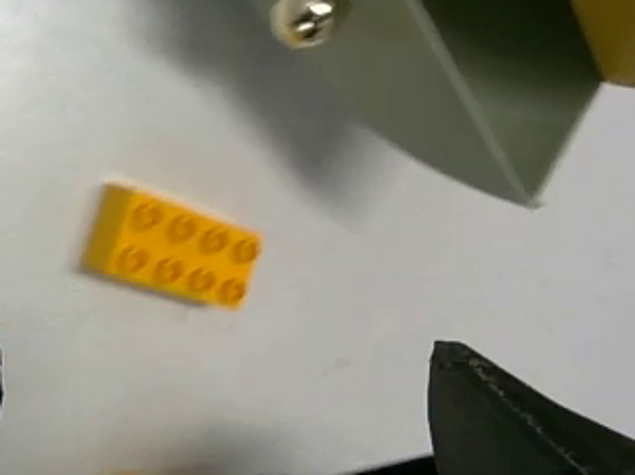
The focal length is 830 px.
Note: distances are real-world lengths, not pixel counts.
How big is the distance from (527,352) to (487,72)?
8.99 inches

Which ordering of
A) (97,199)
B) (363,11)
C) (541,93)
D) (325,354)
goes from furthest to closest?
1. (325,354)
2. (541,93)
3. (97,199)
4. (363,11)

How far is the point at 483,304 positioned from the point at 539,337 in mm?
71

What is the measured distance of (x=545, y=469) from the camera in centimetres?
9.2

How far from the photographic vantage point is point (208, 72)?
0.318m

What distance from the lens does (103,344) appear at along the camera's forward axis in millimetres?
305

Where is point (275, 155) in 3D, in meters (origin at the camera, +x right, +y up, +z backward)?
(-0.018, 0.034, -0.349)

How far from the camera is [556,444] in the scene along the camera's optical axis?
9.6cm

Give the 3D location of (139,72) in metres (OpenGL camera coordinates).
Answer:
(-0.065, 0.060, -0.297)

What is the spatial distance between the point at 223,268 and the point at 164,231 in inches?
1.26

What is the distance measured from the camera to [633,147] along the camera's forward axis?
565 millimetres

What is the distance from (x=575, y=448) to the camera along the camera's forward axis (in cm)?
9.5

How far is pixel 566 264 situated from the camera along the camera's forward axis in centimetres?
53.0

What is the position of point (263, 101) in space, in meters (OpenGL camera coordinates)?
(-0.023, 0.056, -0.339)

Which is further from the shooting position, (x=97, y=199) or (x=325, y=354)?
(x=325, y=354)

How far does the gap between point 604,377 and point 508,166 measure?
343 mm

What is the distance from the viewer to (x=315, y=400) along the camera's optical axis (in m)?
0.391

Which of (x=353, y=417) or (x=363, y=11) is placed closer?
(x=363, y=11)

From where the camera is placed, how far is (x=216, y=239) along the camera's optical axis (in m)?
0.309

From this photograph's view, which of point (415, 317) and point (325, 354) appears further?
point (415, 317)

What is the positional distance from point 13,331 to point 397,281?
20.2 centimetres

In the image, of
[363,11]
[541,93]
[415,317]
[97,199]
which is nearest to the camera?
[363,11]

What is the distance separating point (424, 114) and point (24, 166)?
139 millimetres
